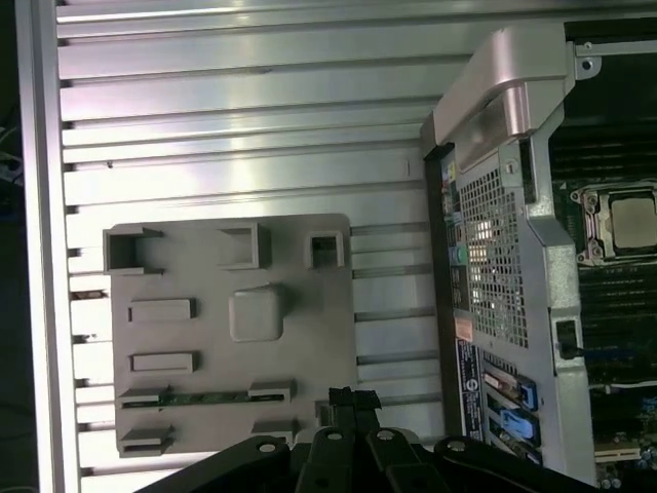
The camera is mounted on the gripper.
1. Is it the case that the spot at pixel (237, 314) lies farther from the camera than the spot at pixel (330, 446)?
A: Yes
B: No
A
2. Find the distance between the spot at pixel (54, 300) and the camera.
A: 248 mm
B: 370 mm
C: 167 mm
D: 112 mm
B
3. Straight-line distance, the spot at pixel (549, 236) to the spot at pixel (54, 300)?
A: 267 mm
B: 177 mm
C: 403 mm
C
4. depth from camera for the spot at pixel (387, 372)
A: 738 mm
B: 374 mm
B
